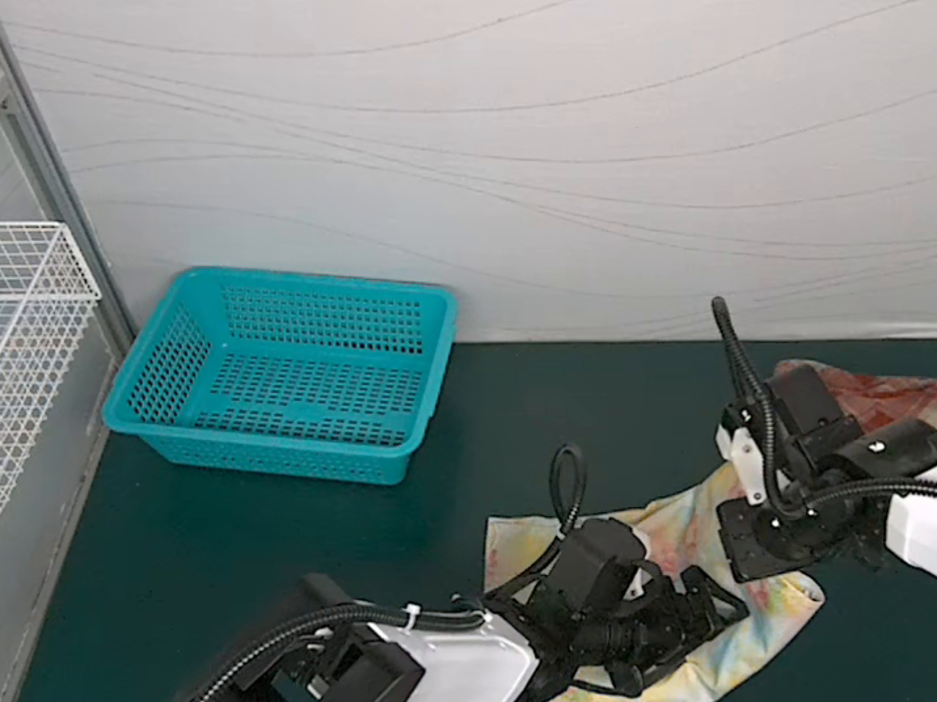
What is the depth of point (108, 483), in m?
1.103
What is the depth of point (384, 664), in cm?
51.8
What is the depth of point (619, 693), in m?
0.858
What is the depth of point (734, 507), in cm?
78.5
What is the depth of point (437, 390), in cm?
105.5
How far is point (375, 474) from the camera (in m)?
1.067
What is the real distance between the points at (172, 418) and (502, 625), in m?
0.618
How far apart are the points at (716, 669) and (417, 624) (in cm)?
41.6
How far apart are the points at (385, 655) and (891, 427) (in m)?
0.362
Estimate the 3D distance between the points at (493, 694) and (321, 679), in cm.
14.4
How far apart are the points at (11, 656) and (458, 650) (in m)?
0.657
